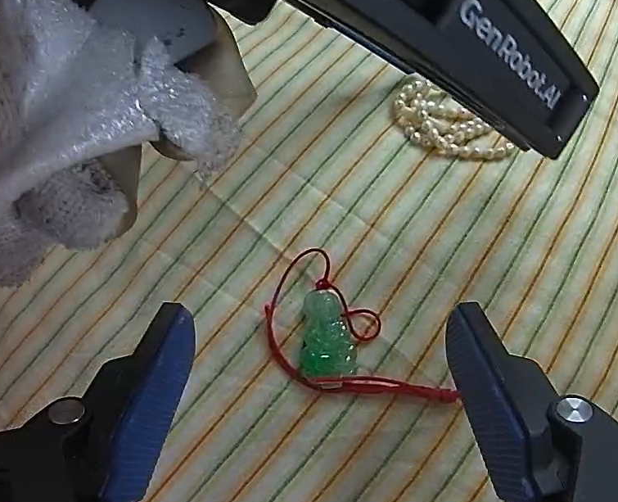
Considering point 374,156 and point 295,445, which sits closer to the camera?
point 295,445

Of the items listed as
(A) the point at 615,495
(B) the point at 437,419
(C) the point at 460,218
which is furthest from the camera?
(C) the point at 460,218

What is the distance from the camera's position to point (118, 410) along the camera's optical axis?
0.261ft

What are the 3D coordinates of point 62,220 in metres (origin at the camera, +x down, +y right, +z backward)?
(-0.005, -0.047, -0.089)

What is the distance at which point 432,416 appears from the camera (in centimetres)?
13.9

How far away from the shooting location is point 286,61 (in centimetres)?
20.3

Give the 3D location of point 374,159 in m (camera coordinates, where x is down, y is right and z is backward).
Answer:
(-0.033, 0.023, -0.177)

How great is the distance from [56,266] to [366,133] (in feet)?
0.418

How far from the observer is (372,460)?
136 mm

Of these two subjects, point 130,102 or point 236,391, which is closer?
point 130,102

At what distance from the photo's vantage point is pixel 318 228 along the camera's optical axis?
16.7 centimetres

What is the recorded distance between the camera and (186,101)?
0.087 m

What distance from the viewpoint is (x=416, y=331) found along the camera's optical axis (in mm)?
150

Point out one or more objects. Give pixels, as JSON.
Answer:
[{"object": "pearl necklace", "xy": [444, 128]}, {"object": "red cord", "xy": [343, 385]}]

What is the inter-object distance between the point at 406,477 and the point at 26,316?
0.461 ft

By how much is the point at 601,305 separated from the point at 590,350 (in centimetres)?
1.6

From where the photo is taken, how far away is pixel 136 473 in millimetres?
78

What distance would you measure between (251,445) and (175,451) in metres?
0.024
